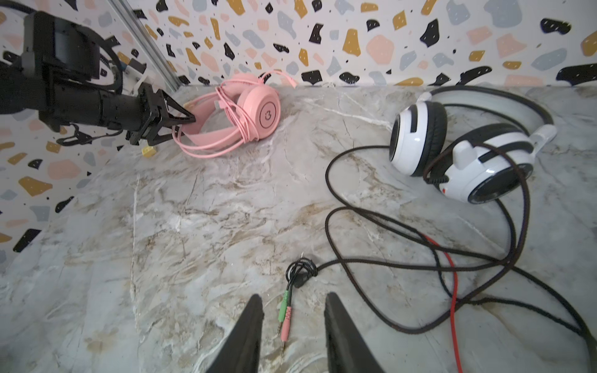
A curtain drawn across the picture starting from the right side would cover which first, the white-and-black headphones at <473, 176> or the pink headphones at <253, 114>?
the white-and-black headphones
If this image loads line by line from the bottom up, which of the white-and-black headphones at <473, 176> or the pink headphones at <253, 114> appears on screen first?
the white-and-black headphones
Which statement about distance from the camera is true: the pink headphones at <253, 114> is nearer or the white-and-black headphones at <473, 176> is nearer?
the white-and-black headphones is nearer
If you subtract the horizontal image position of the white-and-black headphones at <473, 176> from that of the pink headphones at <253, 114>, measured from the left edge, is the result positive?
no
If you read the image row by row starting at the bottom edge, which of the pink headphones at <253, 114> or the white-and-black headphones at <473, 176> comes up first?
the white-and-black headphones
